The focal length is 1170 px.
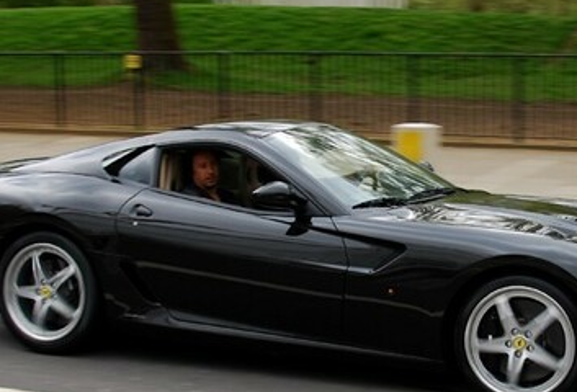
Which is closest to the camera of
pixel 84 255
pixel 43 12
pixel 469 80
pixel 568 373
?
pixel 568 373

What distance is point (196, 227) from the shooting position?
21.2 ft

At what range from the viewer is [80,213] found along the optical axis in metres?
6.78

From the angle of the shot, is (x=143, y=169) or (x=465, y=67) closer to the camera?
(x=143, y=169)

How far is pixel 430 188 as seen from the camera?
6.90m

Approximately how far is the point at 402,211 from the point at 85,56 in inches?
585

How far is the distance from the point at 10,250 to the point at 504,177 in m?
8.75

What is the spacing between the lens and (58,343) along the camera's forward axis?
6.89 m

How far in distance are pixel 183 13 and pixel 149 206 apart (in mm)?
25041

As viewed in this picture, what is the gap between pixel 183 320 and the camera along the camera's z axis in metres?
6.50

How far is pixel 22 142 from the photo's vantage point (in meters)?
19.2

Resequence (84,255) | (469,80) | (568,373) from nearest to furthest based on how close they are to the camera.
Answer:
(568,373)
(84,255)
(469,80)

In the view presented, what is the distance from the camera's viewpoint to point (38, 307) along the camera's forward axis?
22.9ft

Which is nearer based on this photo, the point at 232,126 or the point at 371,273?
the point at 371,273

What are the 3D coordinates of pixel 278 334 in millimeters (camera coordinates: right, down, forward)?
(-51, 733, 6224)

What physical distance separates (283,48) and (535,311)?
73.8 ft

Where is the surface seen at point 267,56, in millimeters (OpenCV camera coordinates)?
(-347, -2291, 19132)

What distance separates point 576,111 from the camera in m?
17.3

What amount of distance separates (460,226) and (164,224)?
5.54 feet

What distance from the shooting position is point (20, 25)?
105 feet

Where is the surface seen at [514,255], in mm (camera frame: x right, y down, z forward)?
(1100, 292, 5643)

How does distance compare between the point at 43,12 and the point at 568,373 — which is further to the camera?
the point at 43,12

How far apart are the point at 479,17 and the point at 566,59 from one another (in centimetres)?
1236
